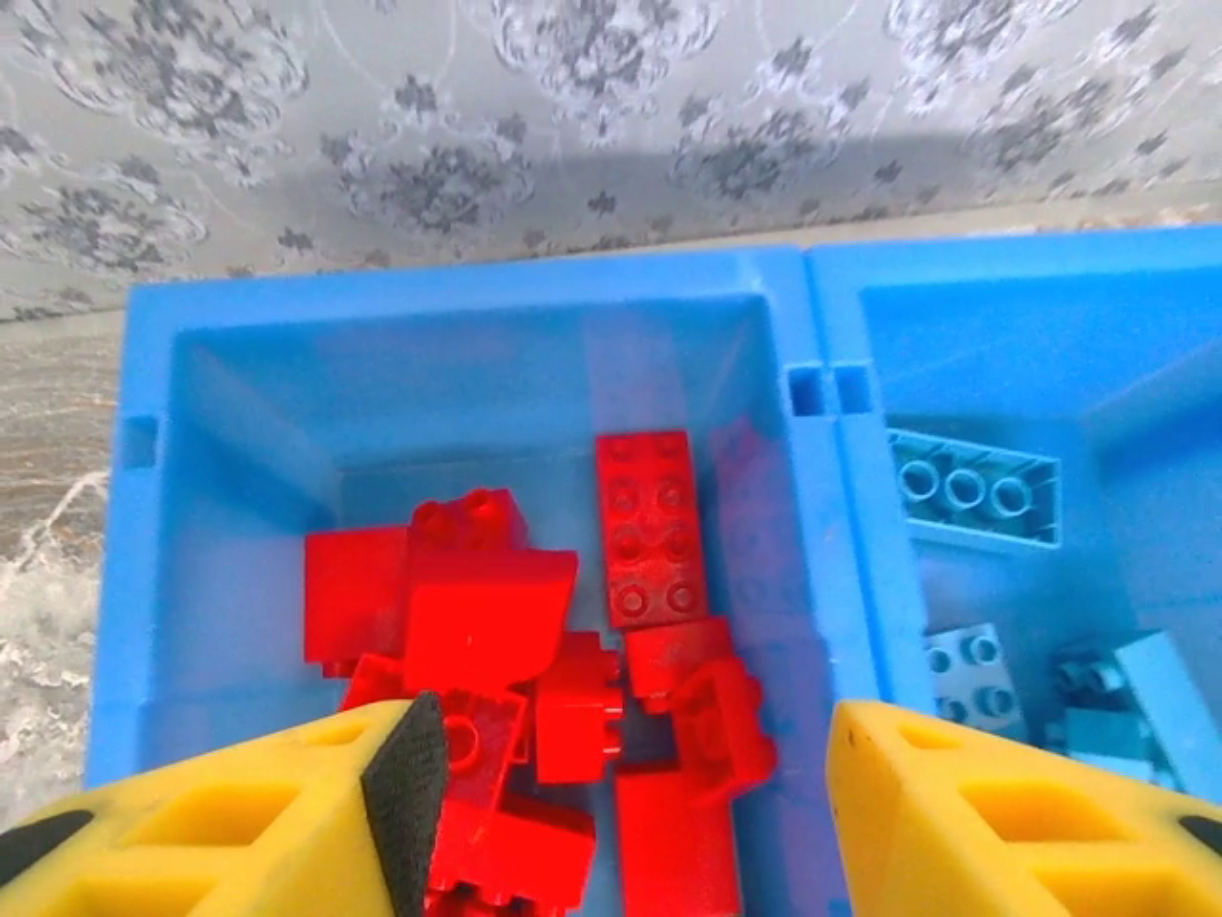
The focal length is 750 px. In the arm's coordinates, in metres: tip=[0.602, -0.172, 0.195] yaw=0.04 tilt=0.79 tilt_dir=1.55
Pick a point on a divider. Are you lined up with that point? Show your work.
Divider: at (841, 554)
Spot straight below the gripper: (605, 731)
Error right in the picture: about 0.046 m
Error up in the picture: about 0.035 m
Picture right, in the arm's axes = (cos(yaw), sin(yaw)) = (cos(0.04), sin(0.04)) = (0.999, 0.040)
Picture up, in the arm's axes = (-sin(yaw), cos(yaw)) = (-0.040, 0.999)
Move = error right * picture right + error up * picture up = 0.046 * (0.999, 0.040) + 0.035 * (-0.040, 0.999) = (0.045, 0.037) m
Target = tip + move = (0.602, -0.172) + (0.045, 0.037) = (0.647, -0.135) m
Distance to move = sqrt(0.045^2 + 0.037^2) = 0.058 m
Lined up (within 0.02 m)? 0.058 >= 0.02, so no
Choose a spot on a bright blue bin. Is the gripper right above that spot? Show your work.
Bright blue bin: at (134, 574)
Spot straight below the gripper: (605, 731)
Error right in the picture: about -0.096 m
Error up in the picture: about 0.030 m
Picture right, in the arm's axes = (cos(yaw), sin(yaw)) = (cos(0.04), sin(0.04)) = (0.999, 0.040)
Picture up, in the arm's axes = (-sin(yaw), cos(yaw)) = (-0.040, 0.999)
Move = error right * picture right + error up * picture up = -0.096 * (0.999, 0.040) + 0.030 * (-0.040, 0.999) = (-0.097, 0.026) m
Target = tip + move = (0.602, -0.172) + (-0.097, 0.026) = (0.505, -0.146) m
Distance to move = sqrt((-0.097)^2 + 0.026^2) = 0.100 m
Lined up (within 0.02 m)? 0.100 >= 0.02, so no
